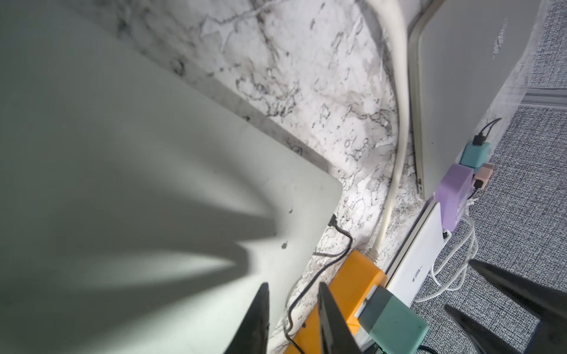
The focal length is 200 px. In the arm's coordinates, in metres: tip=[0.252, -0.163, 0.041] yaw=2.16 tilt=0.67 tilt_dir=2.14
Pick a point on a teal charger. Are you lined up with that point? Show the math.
Teal charger: pixel (475, 154)
Where the gripper would land if lowered straight down: (267, 264)
Gap right in the image ≈ 0.410 m
Gap up in the image ≈ -0.030 m (measured parallel to the ground, though from here the point appears above the landing spot)
Image right, in the arm's axes = (cos(yaw), sin(yaw)) = (cos(2.16), sin(2.16)) = (-0.556, 0.831)
Image up, in the arm's axes = (-sin(yaw), cos(yaw)) = (-0.831, -0.556)
Move = gap right × image right + gap up × image up = 0.410 × (-0.556, 0.831) + (-0.030) × (-0.831, -0.556) = (-0.203, 0.357) m
New position = tip + move = (0.252, -0.163) + (-0.203, 0.357) = (0.049, 0.194) m
Length of the move = √((-0.203)² + 0.357²) = 0.411 m
Lined up (within 0.02 m)? 0.411 ≥ 0.02, so no
